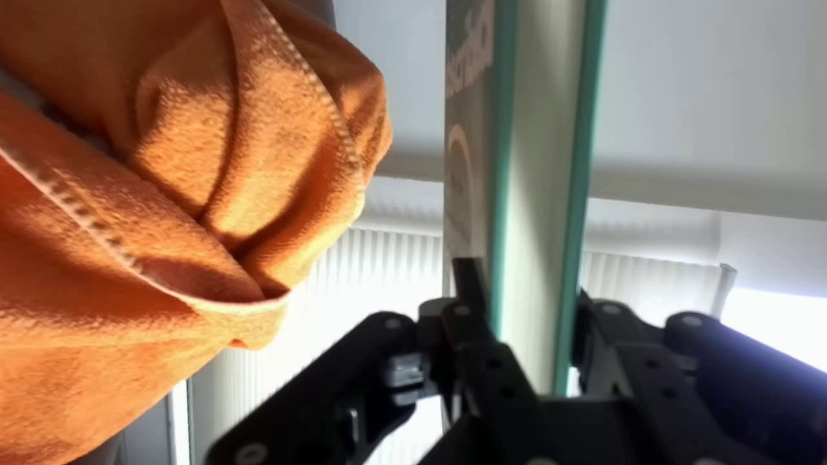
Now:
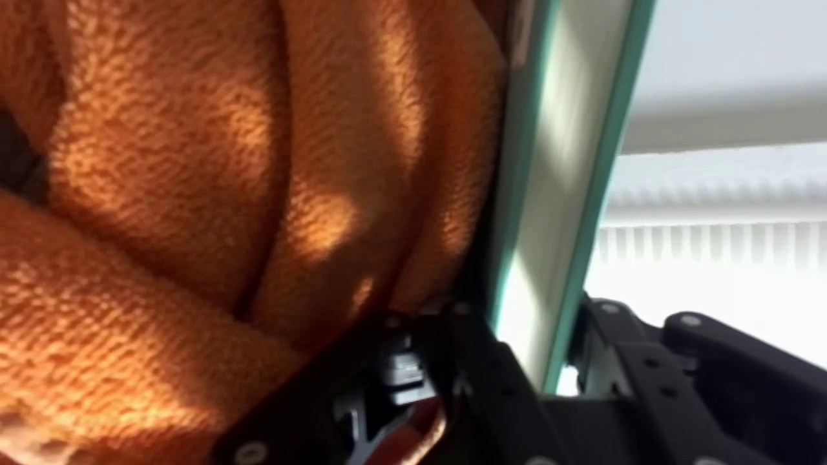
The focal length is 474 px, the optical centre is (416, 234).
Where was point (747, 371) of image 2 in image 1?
on the gripper
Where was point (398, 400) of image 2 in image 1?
moved
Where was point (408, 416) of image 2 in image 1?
moved
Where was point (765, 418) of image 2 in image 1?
on the gripper
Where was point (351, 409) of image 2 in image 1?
on the gripper
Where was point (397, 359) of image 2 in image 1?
moved
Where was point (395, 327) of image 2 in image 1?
on the gripper
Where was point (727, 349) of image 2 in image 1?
on the gripper
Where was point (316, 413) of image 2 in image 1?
on the gripper
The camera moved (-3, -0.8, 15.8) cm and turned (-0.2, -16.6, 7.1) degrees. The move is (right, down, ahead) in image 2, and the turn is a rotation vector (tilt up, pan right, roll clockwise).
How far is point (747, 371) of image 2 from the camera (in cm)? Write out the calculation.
In image 1: it moves with the camera, so can't triangulate
Estimated depth ~ 10.4 cm
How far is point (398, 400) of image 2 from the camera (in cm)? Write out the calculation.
In image 1: it moved, so can't triangulate
Estimated depth ~ 12.1 cm
